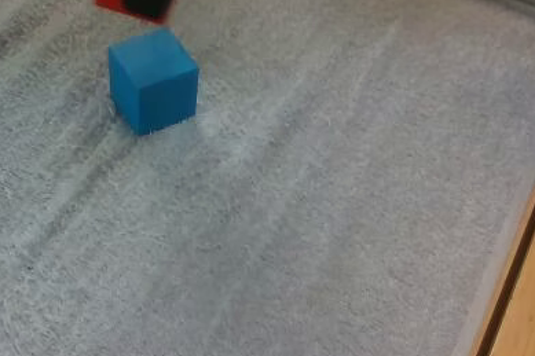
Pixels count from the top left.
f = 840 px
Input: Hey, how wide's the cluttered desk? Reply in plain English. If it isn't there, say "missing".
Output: missing
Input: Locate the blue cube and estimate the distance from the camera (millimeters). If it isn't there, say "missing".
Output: (x=153, y=80), 437 mm
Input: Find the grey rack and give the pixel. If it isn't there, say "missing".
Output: missing
